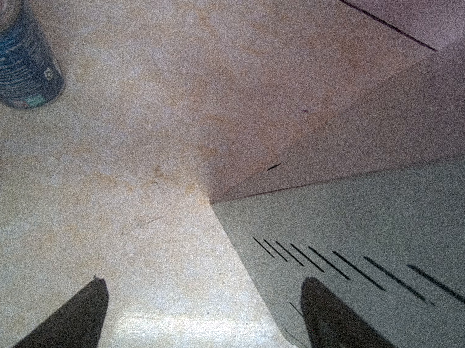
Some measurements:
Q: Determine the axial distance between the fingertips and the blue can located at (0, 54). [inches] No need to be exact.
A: 6 in
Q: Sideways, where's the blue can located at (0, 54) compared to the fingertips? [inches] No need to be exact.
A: Left 7 in
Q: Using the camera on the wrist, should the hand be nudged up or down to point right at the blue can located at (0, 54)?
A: Up
